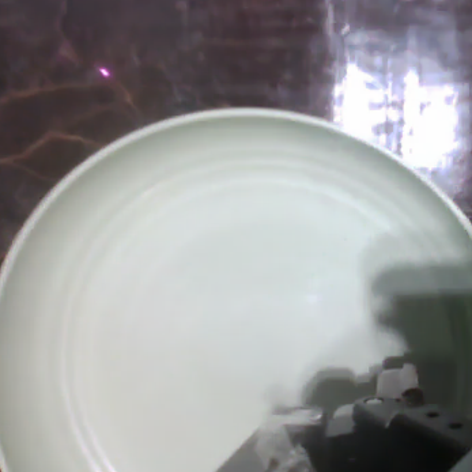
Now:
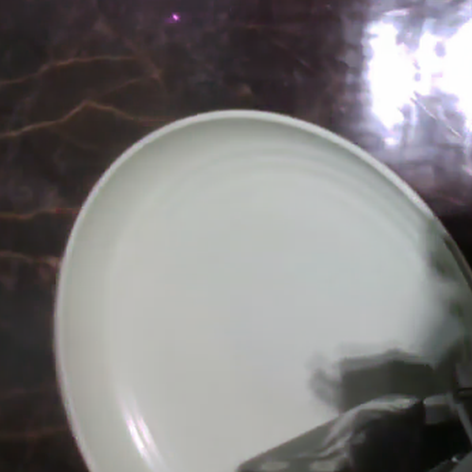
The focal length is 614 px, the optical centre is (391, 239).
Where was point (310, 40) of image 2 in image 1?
[292, 53]
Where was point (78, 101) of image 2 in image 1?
[42, 133]
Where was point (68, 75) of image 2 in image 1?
[30, 106]
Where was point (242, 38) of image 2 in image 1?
[220, 56]
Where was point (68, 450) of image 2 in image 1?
out of view
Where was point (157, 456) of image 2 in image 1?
out of view
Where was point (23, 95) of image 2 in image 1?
out of view
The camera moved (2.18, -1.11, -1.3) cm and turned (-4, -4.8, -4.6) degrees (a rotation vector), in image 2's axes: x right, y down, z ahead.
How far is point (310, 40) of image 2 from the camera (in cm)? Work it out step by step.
Match in image 1: (292, 53)
Lens distortion: small
Corrected for the turn = (292, 53) rotated by (4, 4.8, 4.6) degrees = (360, 2)
Shift in x = 360 - 310 = 50 px
Pixels from centre = 360 - 391 = -31 px
Depth = (focal length * move right - pixels from centre * move ahead) / shift = (614 * 2.18 - (-31) * (-1.3)) / 50 = (1338.52 - 40.3) / 50 = 1298.22 / 50 = 26.0 cm
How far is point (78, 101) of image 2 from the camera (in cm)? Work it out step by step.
Match in image 1: (42, 133)
Lens distortion: small
Corrected for the turn = (42, 133) rotated by (4, 4.8, 4.6) degrees = (113, 69)
Shift in x = 113 - 78 = 35 px
Pixels from centre = 113 - 391 = -278 px
Depth = (focal length * move right - pixels from centre * move ahead) / shift = (614 * 2.18 - (-278) * (-1.3)) / 35 = (1338.52 - 361.4) / 35 = 977.12 / 35 = 27.9 cm
